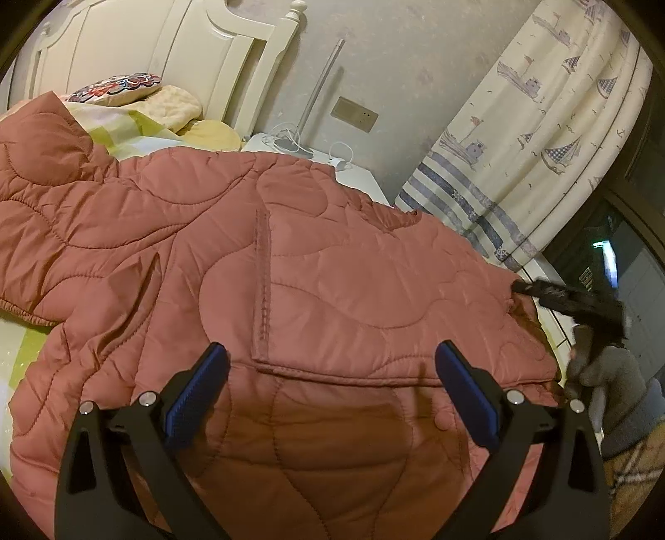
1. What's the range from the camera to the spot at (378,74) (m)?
0.764
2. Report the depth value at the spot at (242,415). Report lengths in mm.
92
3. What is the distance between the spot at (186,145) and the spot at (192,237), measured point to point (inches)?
8.9
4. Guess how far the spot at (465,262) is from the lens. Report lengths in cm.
29.0
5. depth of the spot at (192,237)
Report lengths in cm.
14.4
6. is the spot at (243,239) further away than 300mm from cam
nope
